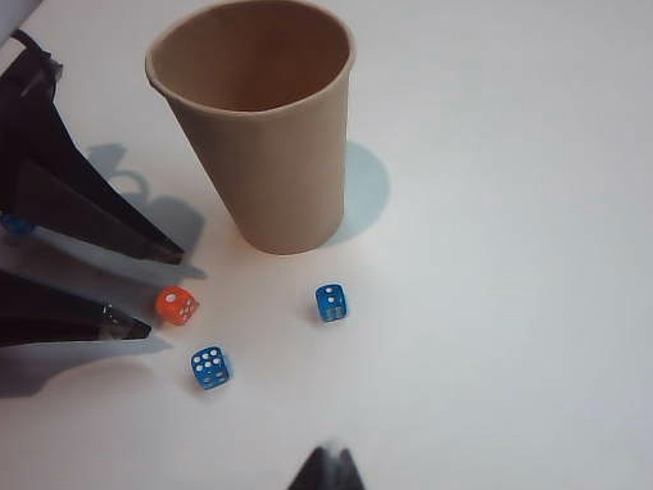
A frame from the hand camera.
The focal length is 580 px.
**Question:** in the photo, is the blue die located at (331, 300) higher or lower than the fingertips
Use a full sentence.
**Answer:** In the photo, the blue die located at (331, 300) appears higher than the fingertips.

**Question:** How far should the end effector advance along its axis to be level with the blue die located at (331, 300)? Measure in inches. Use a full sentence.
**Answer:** The approach-axis offset between the TCP and the blue die located at (331, 300) is 5.0 in.

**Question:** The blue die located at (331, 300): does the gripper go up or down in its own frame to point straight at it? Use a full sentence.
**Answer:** For pointing at the blue die located at (331, 300), the required vertical shift in the tool frame is down.

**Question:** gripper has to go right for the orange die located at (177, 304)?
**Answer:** Nope

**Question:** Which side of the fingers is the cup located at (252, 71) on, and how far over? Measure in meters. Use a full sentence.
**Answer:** Measured left/right from the fingertips, the cup located at (252, 71) sits 0.054 m to the left.

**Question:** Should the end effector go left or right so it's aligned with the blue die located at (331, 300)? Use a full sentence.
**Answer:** To center on the blue die located at (331, 300), the arm must translate left.

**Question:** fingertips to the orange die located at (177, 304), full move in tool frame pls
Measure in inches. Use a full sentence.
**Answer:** In the end effector's own frame, reaching the orange die located at (177, 304) takes a move of 3.2 in to the left, 3.0 in down and 5.1 in forward.

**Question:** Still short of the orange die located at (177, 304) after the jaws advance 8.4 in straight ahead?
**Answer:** Nope

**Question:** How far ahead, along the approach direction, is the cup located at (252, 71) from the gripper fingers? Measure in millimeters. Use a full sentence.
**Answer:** Counting only the direction the gripper points, the cup located at (252, 71) is ahead of the jaw tips by 193 mm.

